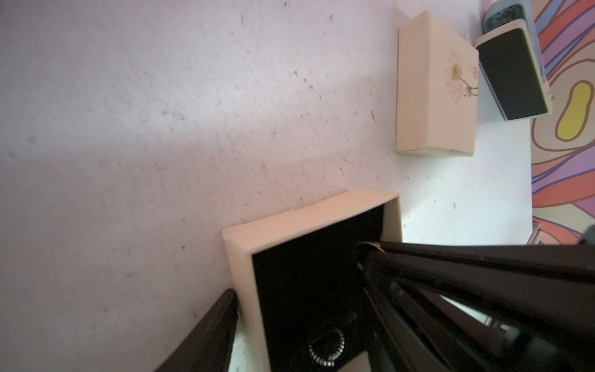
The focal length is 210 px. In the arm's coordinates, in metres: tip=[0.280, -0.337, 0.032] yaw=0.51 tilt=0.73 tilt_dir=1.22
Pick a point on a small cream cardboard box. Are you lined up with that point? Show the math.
Small cream cardboard box: pixel (438, 58)
Going straight down, the gripper lands at: (279, 284)
Gap right in the picture ≈ 0.112 m
Gap up in the picture ≈ 0.131 m
Picture right, in the arm's axes = (cos(yaw), sin(yaw)) = (cos(0.51), sin(0.51)) = (0.873, 0.488)
Picture up, in the arm's axes = (-sin(yaw), cos(yaw)) = (-0.488, 0.873)
Move = gap right × picture right + gap up × picture up = 0.112 × (0.873, 0.488) + 0.131 × (-0.488, 0.873) = (0.034, 0.169) m
Target = tip + move = (0.280, -0.337) + (0.034, 0.169) = (0.314, -0.168) m
Length of the move = √(0.034² + 0.169²) = 0.172 m
Lined up (within 0.02 m)? 0.172 ≥ 0.02, so no
